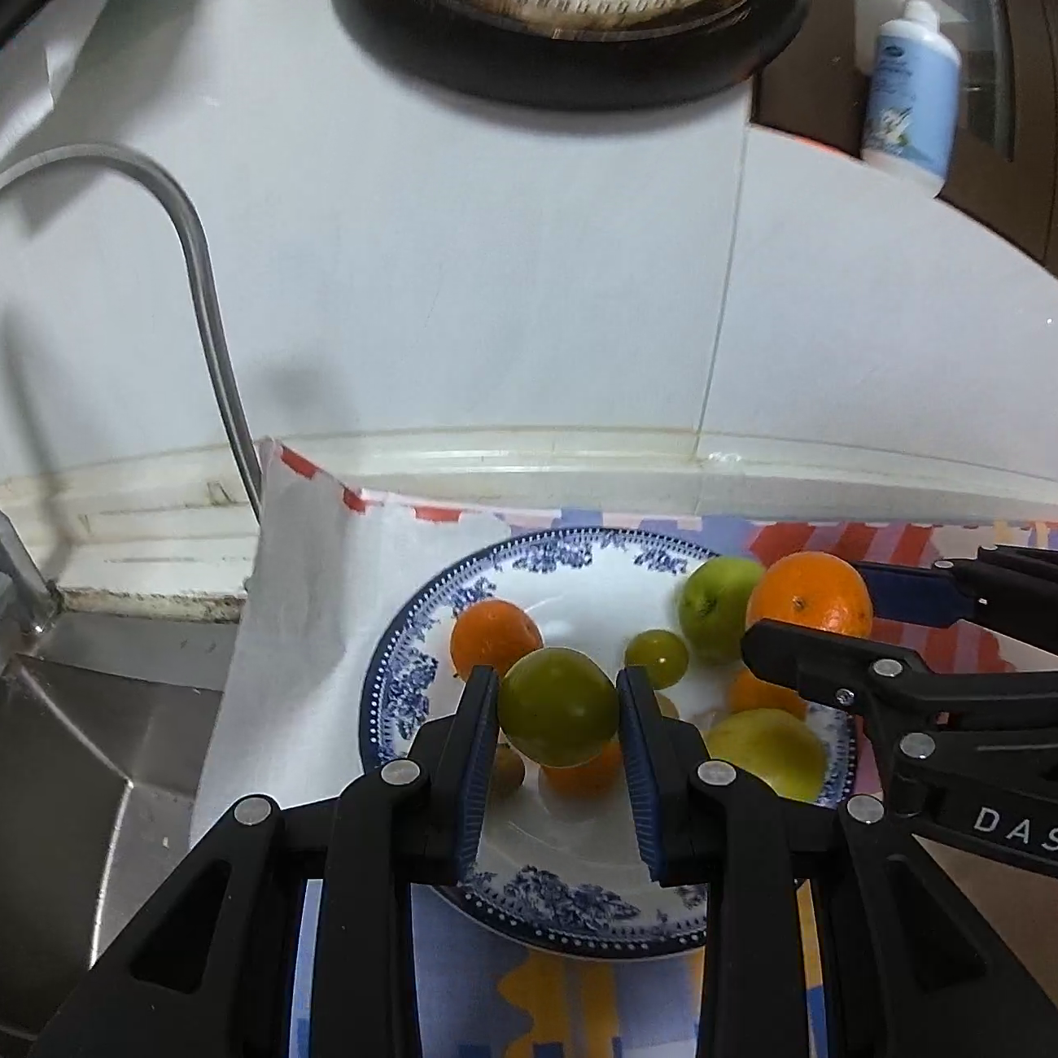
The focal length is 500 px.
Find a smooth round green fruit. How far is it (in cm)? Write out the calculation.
Pixel: (556, 699)
Edges: (513, 664), (600, 750)
Size in the image = √((600 − 513)² + (750 − 664)²) = 122 px
Real size ≈ 2.8 cm
Depth = focal length × real size ÷ size in the image = 500 × 2.8 ÷ 122 = 11.5 cm
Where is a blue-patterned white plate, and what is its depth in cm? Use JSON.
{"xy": [561, 880], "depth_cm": 14.7}
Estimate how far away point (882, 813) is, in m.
0.06
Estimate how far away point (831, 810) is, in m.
0.07
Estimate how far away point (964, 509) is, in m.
0.32
